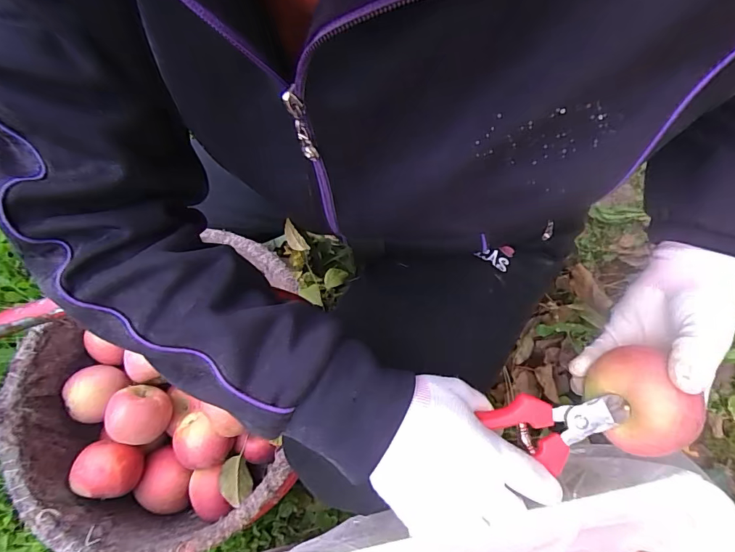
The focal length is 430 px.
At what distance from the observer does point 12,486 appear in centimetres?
45.4

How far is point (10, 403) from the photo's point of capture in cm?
49.2

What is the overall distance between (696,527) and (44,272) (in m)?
0.510

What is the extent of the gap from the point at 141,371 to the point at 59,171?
0.400 metres

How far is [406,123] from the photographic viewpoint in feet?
0.653

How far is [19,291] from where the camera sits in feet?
2.370

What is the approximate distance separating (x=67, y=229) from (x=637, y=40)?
11.41 inches

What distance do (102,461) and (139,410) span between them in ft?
0.217

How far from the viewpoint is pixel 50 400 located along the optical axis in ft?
1.771

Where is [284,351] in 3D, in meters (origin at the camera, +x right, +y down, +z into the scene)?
(-0.049, 0.044, 0.250)

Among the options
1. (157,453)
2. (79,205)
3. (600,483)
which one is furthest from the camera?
(157,453)

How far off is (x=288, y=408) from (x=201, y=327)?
6.9 cm

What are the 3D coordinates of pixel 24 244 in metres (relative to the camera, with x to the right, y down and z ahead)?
(-0.195, -0.018, 0.242)

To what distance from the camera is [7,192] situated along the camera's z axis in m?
0.226

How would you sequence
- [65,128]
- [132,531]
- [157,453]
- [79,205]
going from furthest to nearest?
[157,453], [132,531], [79,205], [65,128]

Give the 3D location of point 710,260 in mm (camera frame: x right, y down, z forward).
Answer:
(243, -11, 302)

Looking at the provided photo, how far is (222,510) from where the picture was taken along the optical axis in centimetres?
53.4

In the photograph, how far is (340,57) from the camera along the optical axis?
0.164m

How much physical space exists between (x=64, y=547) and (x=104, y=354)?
0.775ft

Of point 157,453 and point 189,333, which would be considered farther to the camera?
point 157,453

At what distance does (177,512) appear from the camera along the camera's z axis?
0.559m

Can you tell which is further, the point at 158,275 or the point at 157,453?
the point at 157,453
